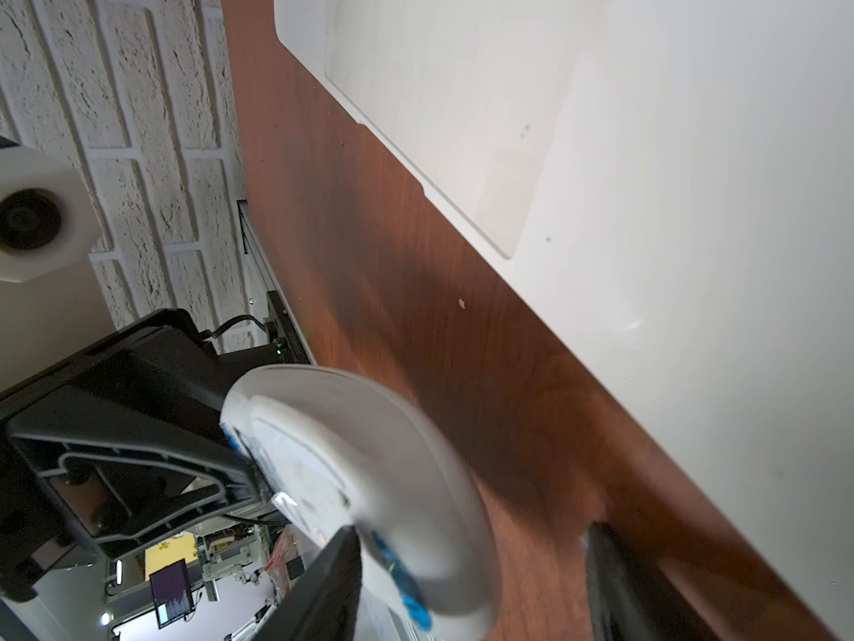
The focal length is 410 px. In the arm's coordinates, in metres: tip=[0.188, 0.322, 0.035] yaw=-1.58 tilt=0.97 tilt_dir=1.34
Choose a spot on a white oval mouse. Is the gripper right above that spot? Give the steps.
White oval mouse: at (395, 465)
Spot straight below the gripper: (480, 551)
Gap right in the picture ≈ -0.015 m
Gap up in the picture ≈ 0.018 m
Picture right, in the arm's axes = (cos(yaw), sin(yaw)) = (cos(-1.58), sin(-1.58)) = (-0.009, -1.000)
Picture up, in the arm's axes = (-sin(yaw), cos(yaw)) = (1.000, -0.009)
Move = gap right · picture right + gap up · picture up = -0.015 · (-0.009, -1.000) + 0.018 · (1.000, -0.009) = (0.018, 0.015) m
Goal = tip + move = (0.188, 0.322) + (0.018, 0.015) = (0.206, 0.337) m
Distance to move = √(0.018² + 0.015²) = 0.023 m
Lined up (within 0.02 m)? 0.023 ≥ 0.02, so no
